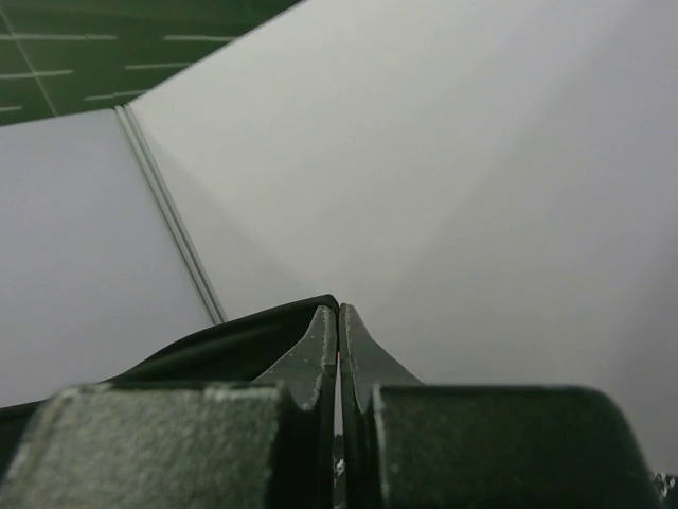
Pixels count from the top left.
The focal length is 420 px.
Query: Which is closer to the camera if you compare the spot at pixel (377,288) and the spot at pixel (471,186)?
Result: The spot at pixel (471,186)
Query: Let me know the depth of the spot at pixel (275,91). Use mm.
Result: 750 millimeters
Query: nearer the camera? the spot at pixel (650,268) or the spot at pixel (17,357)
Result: The spot at pixel (650,268)
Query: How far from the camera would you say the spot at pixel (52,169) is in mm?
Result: 832 millimeters
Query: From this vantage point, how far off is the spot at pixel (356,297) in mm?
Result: 862 millimeters
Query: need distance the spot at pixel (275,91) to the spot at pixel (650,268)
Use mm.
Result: 668 millimeters
